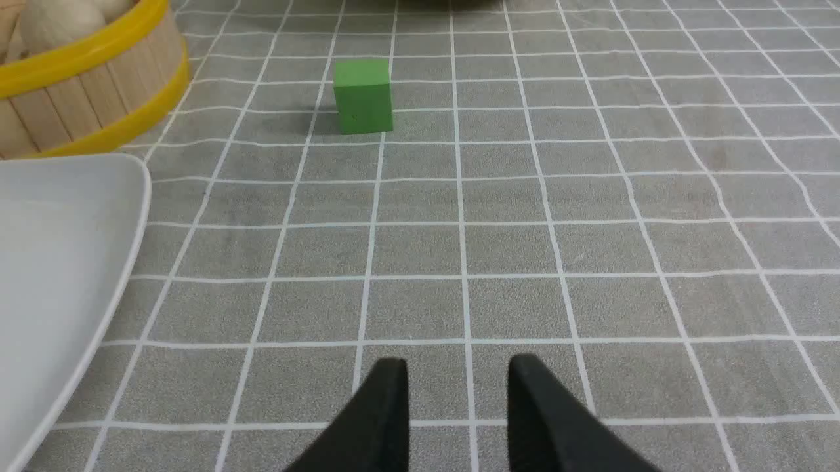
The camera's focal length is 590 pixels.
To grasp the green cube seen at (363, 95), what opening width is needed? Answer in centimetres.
Probably around 3 cm.
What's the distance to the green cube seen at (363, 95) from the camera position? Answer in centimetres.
Looks like 36 cm.
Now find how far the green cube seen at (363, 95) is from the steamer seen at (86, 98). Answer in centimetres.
About 16 cm apart.
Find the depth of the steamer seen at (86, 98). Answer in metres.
Approximately 0.34 m.
